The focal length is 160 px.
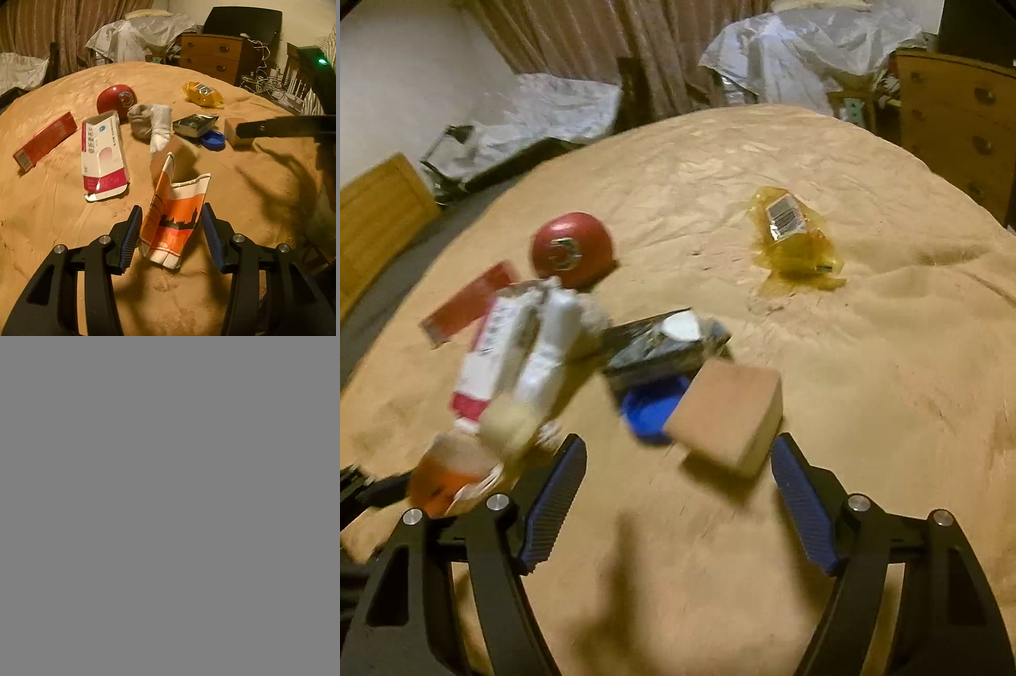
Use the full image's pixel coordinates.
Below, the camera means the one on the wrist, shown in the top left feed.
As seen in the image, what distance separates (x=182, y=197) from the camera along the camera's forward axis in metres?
0.133

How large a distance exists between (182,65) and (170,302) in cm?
189.1

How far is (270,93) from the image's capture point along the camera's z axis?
0.888m

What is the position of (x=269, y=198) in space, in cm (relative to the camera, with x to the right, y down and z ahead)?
(12.4, 3.7, 16.3)

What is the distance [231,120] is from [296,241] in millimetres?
199

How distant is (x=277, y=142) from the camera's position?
25.1cm

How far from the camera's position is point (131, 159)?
208 millimetres

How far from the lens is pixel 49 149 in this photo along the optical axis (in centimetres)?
21.3

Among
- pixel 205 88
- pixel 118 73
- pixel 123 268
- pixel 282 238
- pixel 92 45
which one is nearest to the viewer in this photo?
pixel 123 268

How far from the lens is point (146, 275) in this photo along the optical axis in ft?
0.353

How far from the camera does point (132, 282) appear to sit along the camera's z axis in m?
0.102

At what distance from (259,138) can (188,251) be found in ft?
0.775

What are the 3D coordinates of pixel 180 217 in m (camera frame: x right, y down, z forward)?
(0.010, 0.040, 0.124)

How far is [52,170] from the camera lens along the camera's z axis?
0.603ft

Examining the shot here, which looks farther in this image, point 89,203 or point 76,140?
point 76,140

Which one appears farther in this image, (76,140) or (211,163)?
(76,140)

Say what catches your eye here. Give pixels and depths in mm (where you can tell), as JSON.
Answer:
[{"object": "dark packet", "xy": [193, 124], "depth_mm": 229}, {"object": "wooden dresser", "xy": [211, 57], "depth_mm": 1121}, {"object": "yellow wrapper", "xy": [202, 94], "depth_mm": 312}, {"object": "blue lid", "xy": [213, 139], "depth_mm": 234}, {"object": "curtain", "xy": [54, 23]}, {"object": "tan blanket", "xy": [41, 232]}]

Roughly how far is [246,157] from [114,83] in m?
0.548
